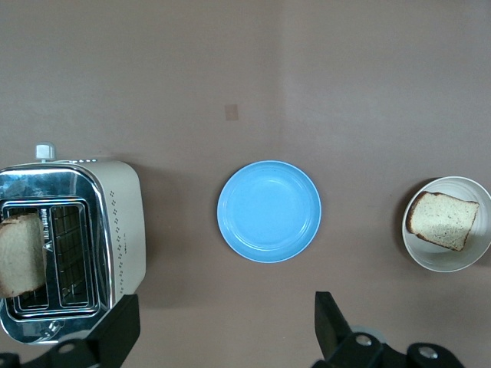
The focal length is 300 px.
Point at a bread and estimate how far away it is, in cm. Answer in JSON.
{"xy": [440, 218], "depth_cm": 59.3}
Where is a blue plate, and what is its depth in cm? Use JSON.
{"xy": [268, 214], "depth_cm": 58.3}
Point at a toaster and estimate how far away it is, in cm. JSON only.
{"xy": [86, 201], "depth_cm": 38.7}
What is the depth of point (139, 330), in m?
0.151
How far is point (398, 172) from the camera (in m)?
0.597
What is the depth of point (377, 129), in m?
0.584
